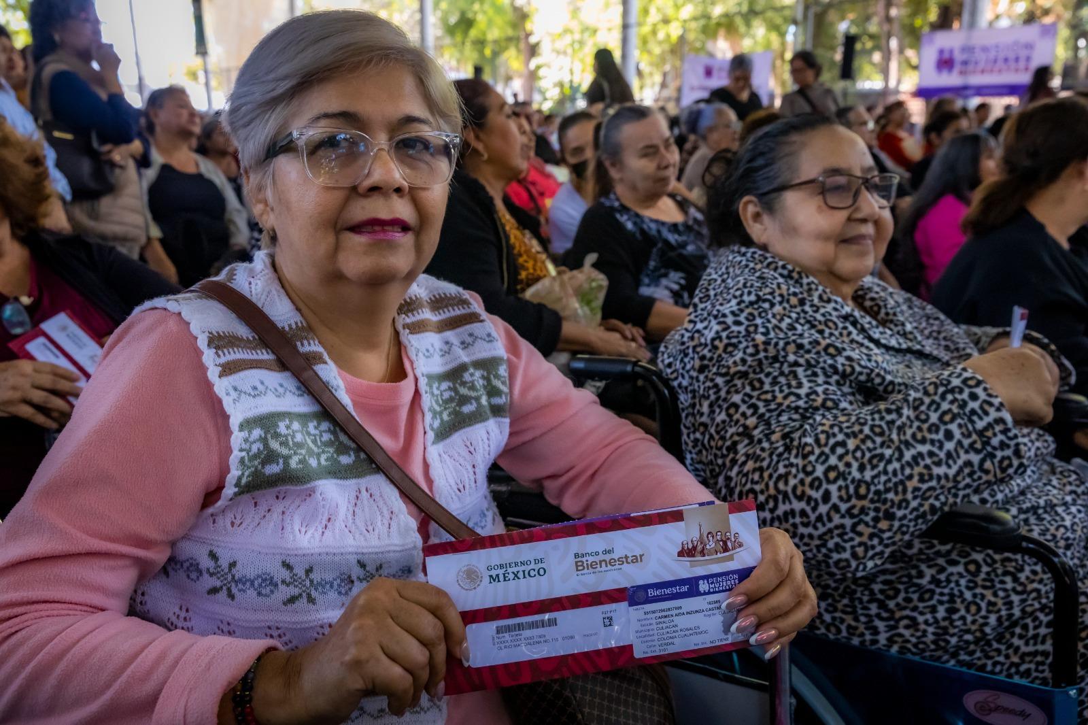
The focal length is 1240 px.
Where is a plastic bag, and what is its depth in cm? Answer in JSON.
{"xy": [574, 293], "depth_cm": 291.1}
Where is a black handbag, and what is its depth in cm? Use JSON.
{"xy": [75, 152], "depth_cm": 366.1}
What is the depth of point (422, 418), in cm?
172.9
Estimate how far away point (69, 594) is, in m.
1.441
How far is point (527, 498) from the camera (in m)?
1.985
